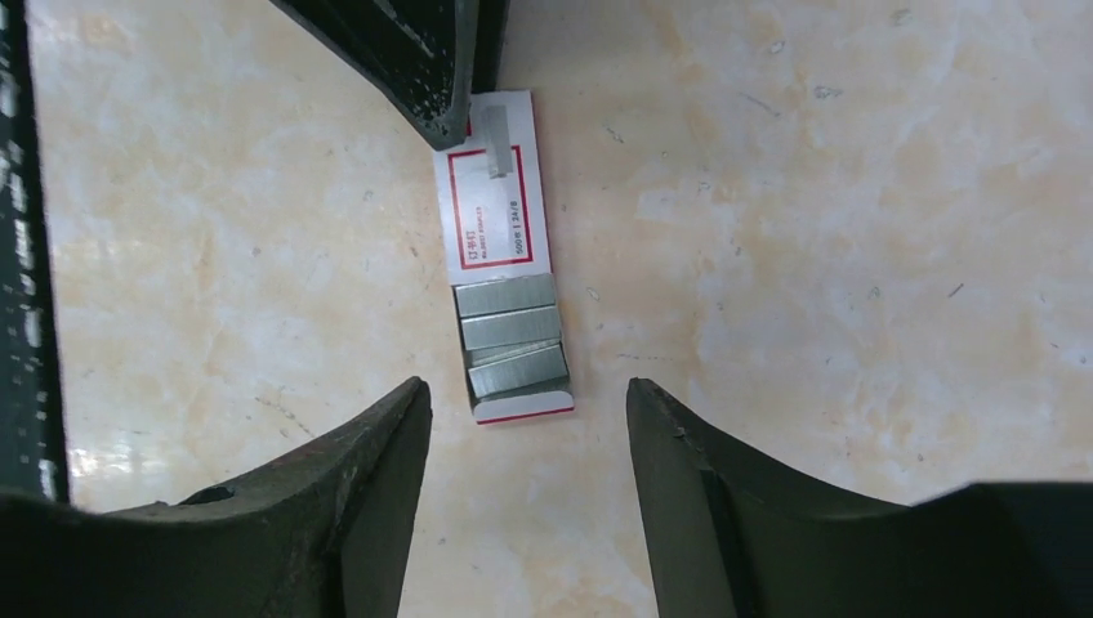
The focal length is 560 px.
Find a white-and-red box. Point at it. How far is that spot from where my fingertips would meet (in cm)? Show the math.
Where the fingertips would meet: at (532, 389), depth ≈ 14.9 cm
White-and-red box: at (491, 206), depth ≈ 20.5 cm
Forward = object depth - fingertip depth = 20.5 - 14.9 = 5.6 cm
Right of the fingertips ≈ -1.6 cm
Down from the fingertips ≈ -5.9 cm
Total distance = sqrt(forward^2 + right^2 + down^2) = sqrt(5.6^2 + (-1.6)^2 + (-5.9)^2) = 8.3 cm
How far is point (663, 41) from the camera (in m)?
0.210
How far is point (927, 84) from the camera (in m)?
0.208
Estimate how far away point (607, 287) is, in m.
0.217
